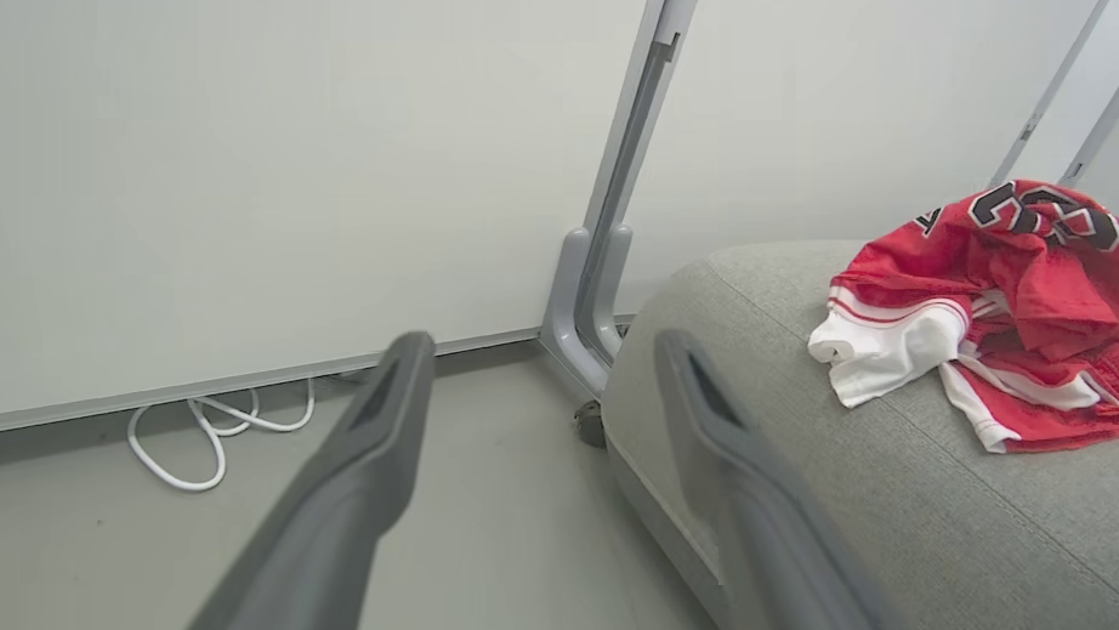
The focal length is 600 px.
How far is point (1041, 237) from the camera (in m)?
0.403
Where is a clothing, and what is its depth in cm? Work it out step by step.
Position in the image: (997, 294)
Opposite edges: (969, 199), (1013, 451)
Span in pixels = sqrt((1013 - 969)^2 + (451 - 199)^2) = 256 px
True span: about 17.4 cm
Distance from the camera = focal length * true span / span in pixels = 600 * 17.4 / 256 = 40.8 cm
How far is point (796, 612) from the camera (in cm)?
5.7
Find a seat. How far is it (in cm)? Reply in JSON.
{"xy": [1111, 573], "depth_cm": 31.5}
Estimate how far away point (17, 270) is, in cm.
48.3
